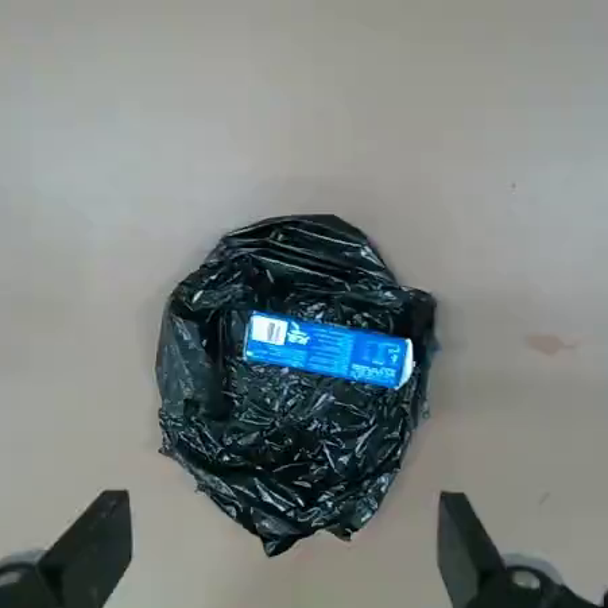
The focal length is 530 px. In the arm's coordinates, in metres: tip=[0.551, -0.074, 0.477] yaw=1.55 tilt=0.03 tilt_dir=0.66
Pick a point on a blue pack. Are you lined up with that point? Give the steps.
Blue pack: pixel (359, 356)
Where the gripper would land: (308, 320)
Gap right in the picture ≈ 0.057 m
Gap up in the picture ≈ -0.040 m
Picture right, in the arm's axes = (cos(yaw), sin(yaw)) = (cos(1.55), sin(1.55)) = (0.021, 1.000)
Picture up, in the arm's axes = (-sin(yaw), cos(yaw)) = (-1.000, 0.021)
Move = gap right * picture right + gap up * picture up = 0.057 * (0.021, 1.000) + (-0.040) * (-1.000, 0.021) = (0.041, 0.056) m
Target = tip + move = (0.551, -0.074) + (0.041, 0.056) = (0.592, -0.018) m
Length of the move = sqrt(0.041^2 + 0.056^2) = 0.069 m
Lined up (within 0.02 m)? 0.069 >= 0.02, so no
